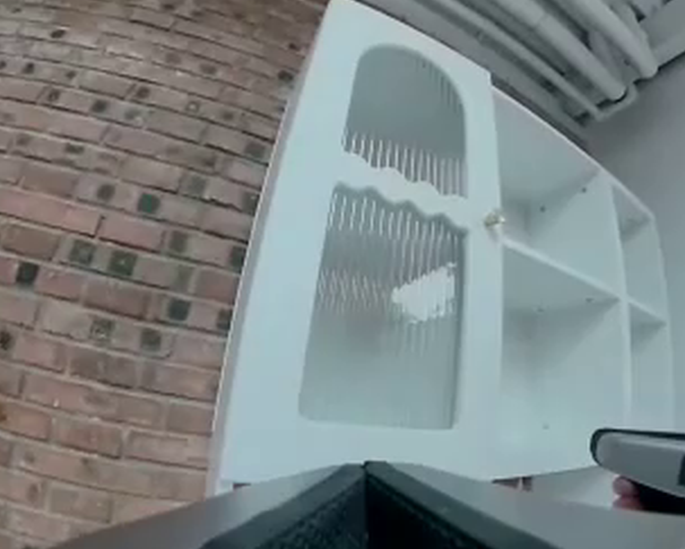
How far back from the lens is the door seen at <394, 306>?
roughly 0.356 m
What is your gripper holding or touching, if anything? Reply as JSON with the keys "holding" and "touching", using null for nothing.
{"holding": null, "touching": null}
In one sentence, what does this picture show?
It shows a tilted view of a white cabinet with a ribbed glass door and open shelves, next to a brick wall.
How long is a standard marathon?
About 42.2 kilometres
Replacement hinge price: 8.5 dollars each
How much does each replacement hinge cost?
Each replacement hinge costs 8.5 dollars.
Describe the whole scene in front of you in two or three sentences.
A white cabinet with a ribbed glass door and open shelves stands in front of me, tilted in the view. There is a brick wall on the left, and pale pipes run along the ceiling at the upper right. Part of my gripper shows along the bottom edge, and a grey and black object with fingertips beside it is at the lower right.
